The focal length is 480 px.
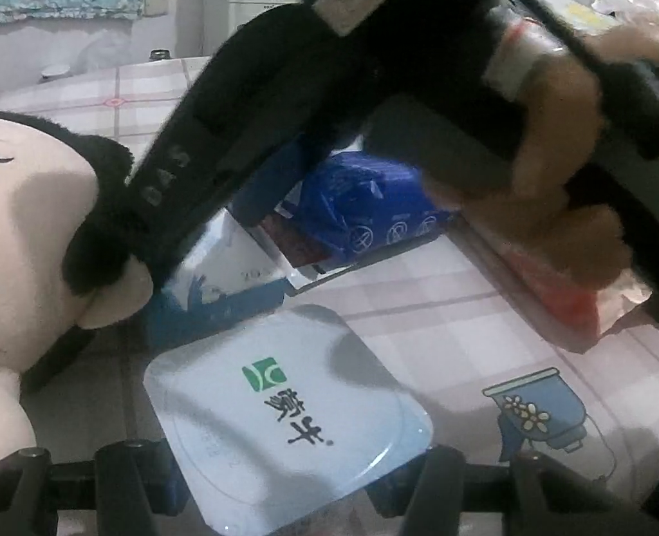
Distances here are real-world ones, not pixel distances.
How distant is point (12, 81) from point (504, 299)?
1.666 m

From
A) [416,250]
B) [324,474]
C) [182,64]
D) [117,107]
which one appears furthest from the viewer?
[182,64]

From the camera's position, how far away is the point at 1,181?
0.407ft

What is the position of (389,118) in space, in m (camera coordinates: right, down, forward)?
(0.018, -0.044, 0.137)

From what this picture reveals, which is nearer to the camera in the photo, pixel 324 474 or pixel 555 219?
pixel 324 474

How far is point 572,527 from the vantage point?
0.062m

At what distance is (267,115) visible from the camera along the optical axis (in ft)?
0.373

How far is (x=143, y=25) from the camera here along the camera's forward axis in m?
1.393

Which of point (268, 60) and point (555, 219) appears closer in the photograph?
point (268, 60)

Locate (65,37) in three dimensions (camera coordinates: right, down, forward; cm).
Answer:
(-83.3, -78.0, 128.5)

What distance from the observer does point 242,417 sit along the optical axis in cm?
10.6

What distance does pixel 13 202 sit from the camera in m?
0.123

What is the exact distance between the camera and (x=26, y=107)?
381mm

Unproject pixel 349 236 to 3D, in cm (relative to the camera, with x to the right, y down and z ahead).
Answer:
(1.0, -1.5, 23.5)

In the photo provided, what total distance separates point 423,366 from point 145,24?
159.7 centimetres

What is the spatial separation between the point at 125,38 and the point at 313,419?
1658 mm

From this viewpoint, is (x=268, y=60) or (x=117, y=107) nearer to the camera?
(x=268, y=60)

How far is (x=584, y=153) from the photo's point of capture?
10.9cm

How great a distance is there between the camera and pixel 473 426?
0.194m

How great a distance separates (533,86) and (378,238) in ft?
0.466

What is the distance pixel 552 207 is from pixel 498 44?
0.047 metres

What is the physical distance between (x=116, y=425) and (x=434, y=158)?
14.8 cm

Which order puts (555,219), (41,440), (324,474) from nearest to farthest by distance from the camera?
(324,474), (555,219), (41,440)
